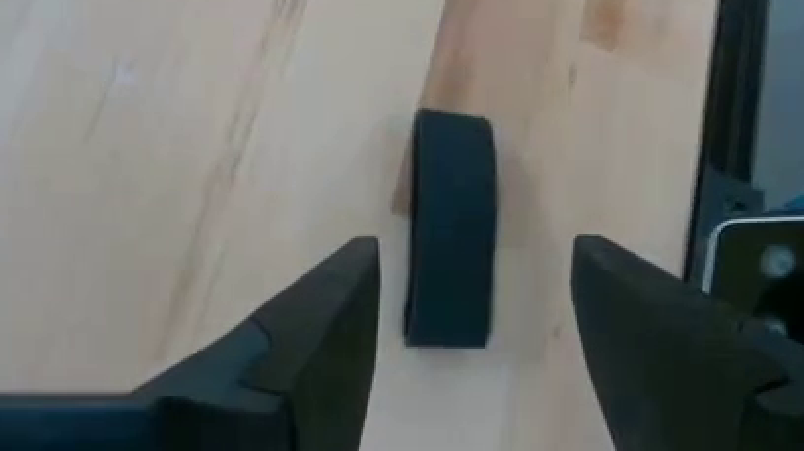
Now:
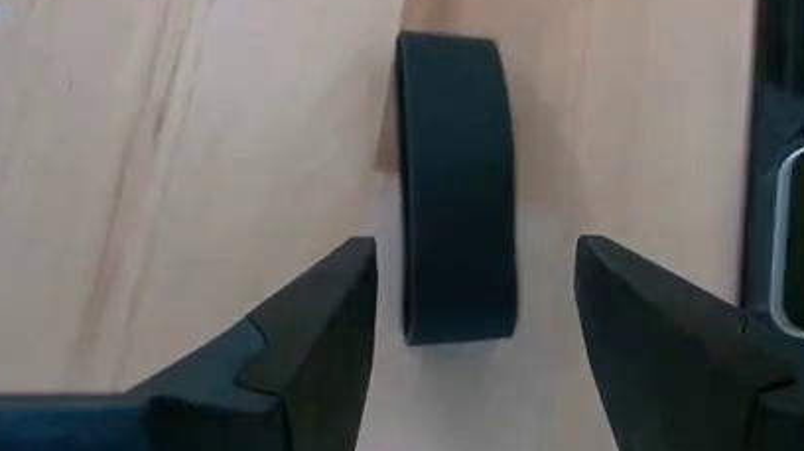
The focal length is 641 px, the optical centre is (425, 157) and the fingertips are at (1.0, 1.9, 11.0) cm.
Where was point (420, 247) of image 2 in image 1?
[421, 272]
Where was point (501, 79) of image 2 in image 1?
[492, 150]
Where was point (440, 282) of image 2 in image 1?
[433, 299]
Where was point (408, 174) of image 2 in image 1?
[416, 217]
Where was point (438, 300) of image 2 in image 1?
[431, 313]
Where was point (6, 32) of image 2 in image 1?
[136, 92]
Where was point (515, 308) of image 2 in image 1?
[489, 326]
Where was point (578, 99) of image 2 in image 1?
[552, 170]
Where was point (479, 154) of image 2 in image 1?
[471, 206]
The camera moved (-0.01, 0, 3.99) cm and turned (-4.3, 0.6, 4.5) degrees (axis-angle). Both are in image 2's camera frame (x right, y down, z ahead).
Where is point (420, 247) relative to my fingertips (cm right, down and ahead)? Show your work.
Match in image 1: (421, 272)
Lens distortion: small
Without the rotation = (421, 272) rotated by (4.3, -0.6, -4.5) degrees = (421, 223)
Parallax in y = 223 - 247 = -24 px
Pixels from centre = 223 - 157 = 66 px
Depth = (focal length * move down - pixels from centre * move ahead) / parallax = (641 * 0 - 66 * 3.99) / (-24) = (0 - 263.34) / (-24) = -263.34 / (-24) = 11.0 cm
Right of the camera = (x - centre x) * depth / focal length = (420 - 425) * 11.0 / 641 = -0.1 cm
Down from the camera = (y - centre y) * depth / focal length = (247 - 157) * 11.0 / 641 = 1.5 cm
Offset = (right, down, depth) - fingertips = (-0.1, 1.5, 11.0) - (1.0, 1.9, 11.0) = (-1.1, -0.4, 0.0) cm
Between the fingers? yes
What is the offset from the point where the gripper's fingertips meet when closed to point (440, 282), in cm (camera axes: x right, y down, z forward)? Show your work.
Match in image 1: (433, 299)
Lens distortion: small
Without the rotation = (433, 299) rotated by (4.3, -0.6, -4.5) degrees = (435, 249)
Parallax in y = 249 - 282 = -33 px
Pixels from centre = 249 - 157 = 92 px
Depth = (focal length * move down - pixels from centre * move ahead) / parallax = (641 * 0 - 92 * 3.99) / (-33) = (0 - 367.08) / (-33) = -367.08 / (-33) = 11.1 cm
Right of the camera = (x - centre x) * depth / focal length = (440 - 425) * 11.1 / 641 = 0.3 cm
Down from the camera = (y - centre y) * depth / focal length = (282 - 157) * 11.1 / 641 = 2.2 cm
Offset = (right, down, depth) - fingertips = (0.3, 2.2, 11.1) - (1.0, 1.9, 11.0) = (-0.7, 0.3, 0.1) cm
Between the fingers? yes
